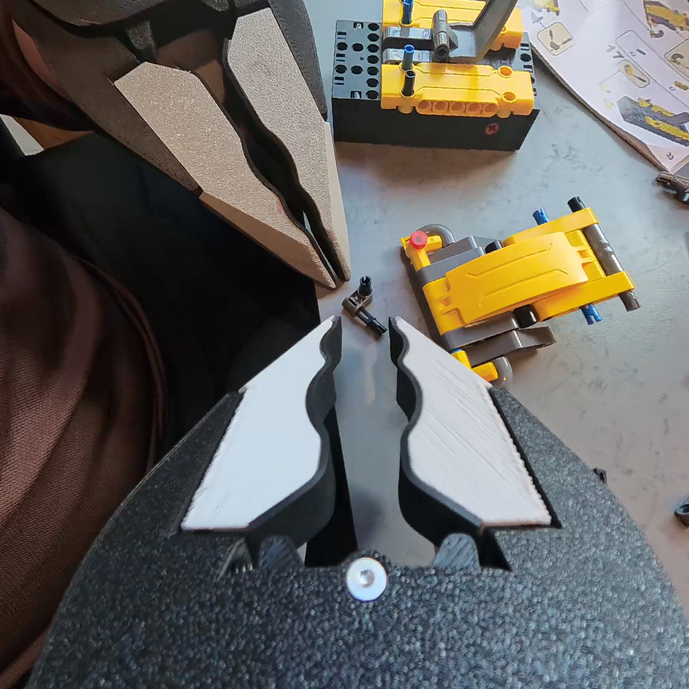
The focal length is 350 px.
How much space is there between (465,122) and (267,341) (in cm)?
19.0

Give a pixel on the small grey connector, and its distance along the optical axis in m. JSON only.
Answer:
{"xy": [362, 305], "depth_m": 0.162}

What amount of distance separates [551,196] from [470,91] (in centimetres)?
6.9

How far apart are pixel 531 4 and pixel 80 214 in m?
0.348

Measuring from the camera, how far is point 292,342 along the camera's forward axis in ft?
0.714

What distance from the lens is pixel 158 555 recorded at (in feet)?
0.194

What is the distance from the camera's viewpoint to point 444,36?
6.52 inches

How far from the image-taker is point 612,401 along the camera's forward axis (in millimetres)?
149

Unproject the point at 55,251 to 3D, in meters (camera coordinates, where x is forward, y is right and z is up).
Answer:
(0.237, -0.181, 0.057)

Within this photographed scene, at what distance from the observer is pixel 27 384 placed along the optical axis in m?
0.178

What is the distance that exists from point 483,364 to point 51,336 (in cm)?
22.1

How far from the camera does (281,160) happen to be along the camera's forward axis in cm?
15.3

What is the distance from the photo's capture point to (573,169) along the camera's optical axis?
19.1 cm

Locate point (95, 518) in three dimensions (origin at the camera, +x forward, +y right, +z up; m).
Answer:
(0.199, -0.136, -0.097)

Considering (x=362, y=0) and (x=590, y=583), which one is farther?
(x=362, y=0)

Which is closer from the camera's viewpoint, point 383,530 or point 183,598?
point 183,598

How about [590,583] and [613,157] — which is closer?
[590,583]

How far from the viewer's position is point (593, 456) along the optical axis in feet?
0.463
